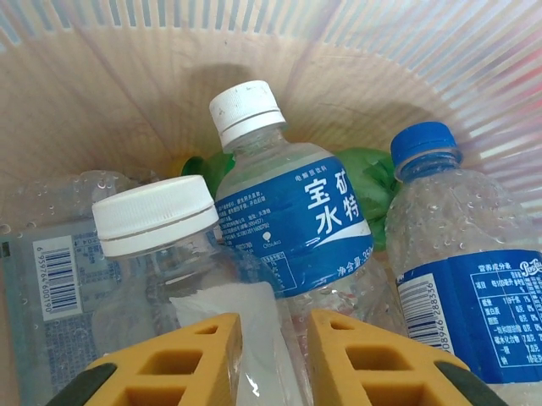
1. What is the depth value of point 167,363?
67 mm from the camera.
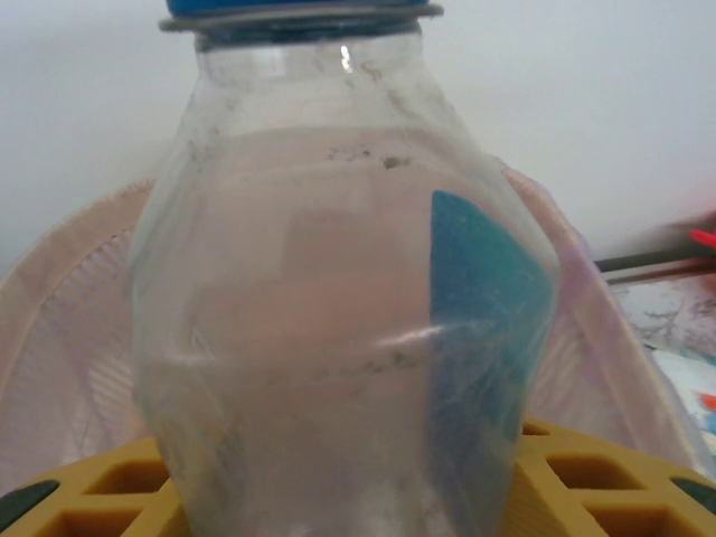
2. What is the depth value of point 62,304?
192 mm from the camera.
